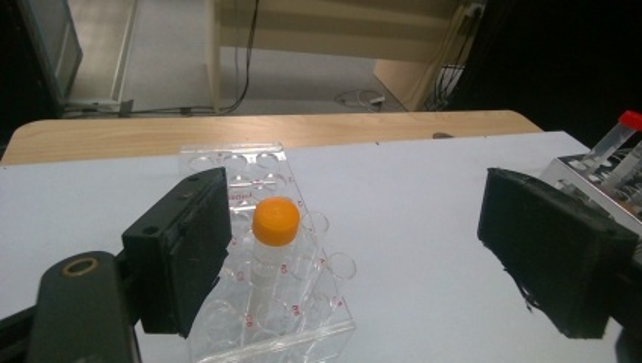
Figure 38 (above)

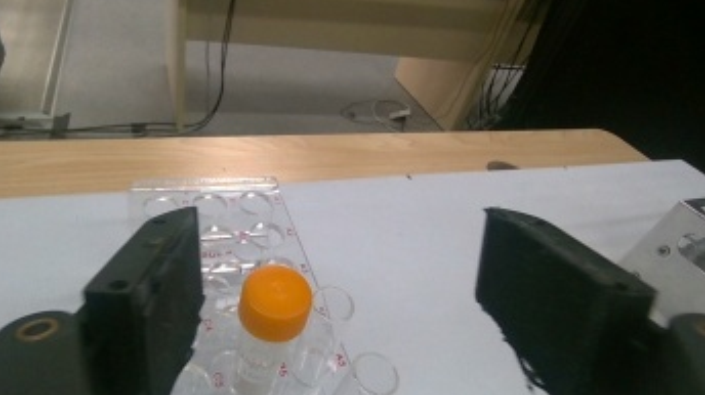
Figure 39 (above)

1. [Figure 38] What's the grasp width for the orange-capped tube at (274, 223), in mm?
20 millimeters.
